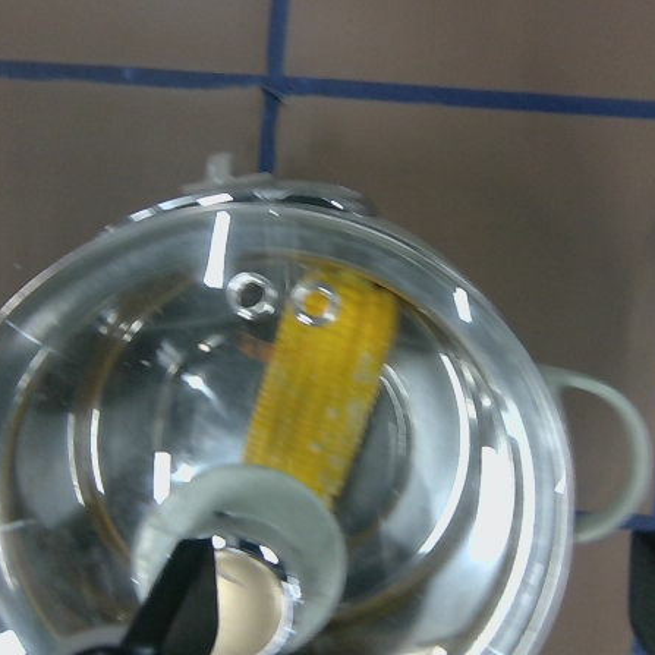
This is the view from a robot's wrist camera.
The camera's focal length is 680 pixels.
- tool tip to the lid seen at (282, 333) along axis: 15.5 cm.
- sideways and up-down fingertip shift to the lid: Left by 5.2 cm and up by 2.7 cm.
